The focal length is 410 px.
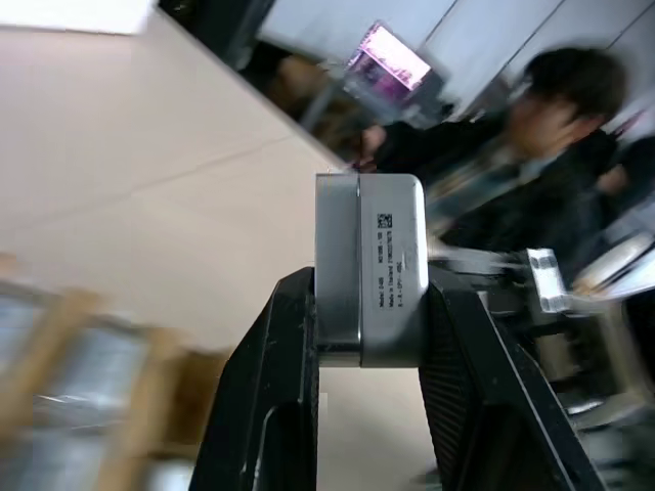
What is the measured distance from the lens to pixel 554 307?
7.46 inches

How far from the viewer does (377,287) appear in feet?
0.266

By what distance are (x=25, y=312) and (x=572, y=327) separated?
0.242 meters

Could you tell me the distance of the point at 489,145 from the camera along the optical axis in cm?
95.5

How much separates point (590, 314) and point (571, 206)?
2.736 feet

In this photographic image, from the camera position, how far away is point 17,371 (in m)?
0.152

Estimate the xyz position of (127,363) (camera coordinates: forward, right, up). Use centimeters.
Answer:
(18.0, -9.0, -5.2)

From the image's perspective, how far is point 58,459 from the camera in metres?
0.138

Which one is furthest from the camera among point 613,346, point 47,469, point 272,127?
point 272,127

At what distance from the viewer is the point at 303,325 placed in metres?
0.071

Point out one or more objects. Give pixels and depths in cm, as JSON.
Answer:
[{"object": "person", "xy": [559, 153], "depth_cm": 91.4}]

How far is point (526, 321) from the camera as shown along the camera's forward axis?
19.4 cm

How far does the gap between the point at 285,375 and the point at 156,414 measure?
0.147 m

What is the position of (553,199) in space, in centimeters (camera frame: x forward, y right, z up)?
(91.2, 51.3, 11.2)

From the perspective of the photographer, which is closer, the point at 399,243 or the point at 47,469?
the point at 399,243

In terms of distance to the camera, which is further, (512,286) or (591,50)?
(591,50)

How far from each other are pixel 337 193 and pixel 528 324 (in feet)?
0.490

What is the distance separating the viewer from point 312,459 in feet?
0.207
